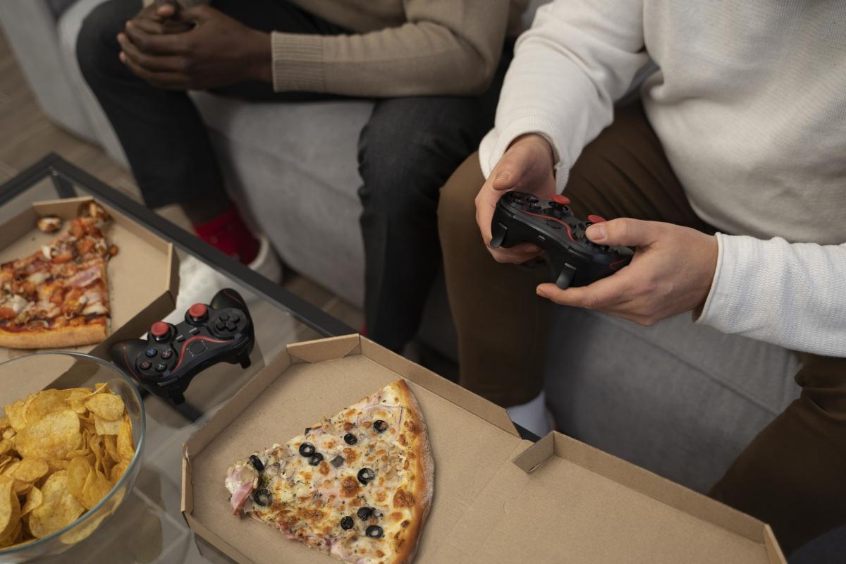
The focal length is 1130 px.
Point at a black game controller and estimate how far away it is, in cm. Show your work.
Pixel: (557, 237)
Endpoints: (498, 204), (619, 269)
Size in the image = sqrt((619 - 498)^2 + (269 - 204)^2) = 137 px
Physical size: about 13.4 cm
Distance = focal length * physical size / size in the image = 1130 * 13.4 / 137 = 110.5 cm
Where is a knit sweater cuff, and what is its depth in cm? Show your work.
Pixel: (297, 62)
Endpoints: (287, 33), (308, 92)
Size in the image = sqrt((308 - 287)^2 + (92 - 33)^2) = 63 px
Physical size: about 8.2 cm
Distance = focal length * physical size / size in the image = 1130 * 8.2 / 63 = 147.1 cm
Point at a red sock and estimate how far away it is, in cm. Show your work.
Pixel: (230, 235)
Endpoints: (206, 221), (258, 253)
Size in the image = sqrt((258 - 206)^2 + (253 - 221)^2) = 61 px
Physical size: about 9.6 cm
Distance = focal length * physical size / size in the image = 1130 * 9.6 / 61 = 177.8 cm
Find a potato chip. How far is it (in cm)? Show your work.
Pixel: (50, 436)
Endpoints: (17, 449), (79, 424)
Size in the image = sqrt((79 - 17)^2 + (449 - 424)^2) = 67 px
Physical size: about 6.3 cm
Distance = focal length * physical size / size in the image = 1130 * 6.3 / 67 = 106.3 cm
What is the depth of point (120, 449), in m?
1.074
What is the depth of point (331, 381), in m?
1.149
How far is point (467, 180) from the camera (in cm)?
131.1
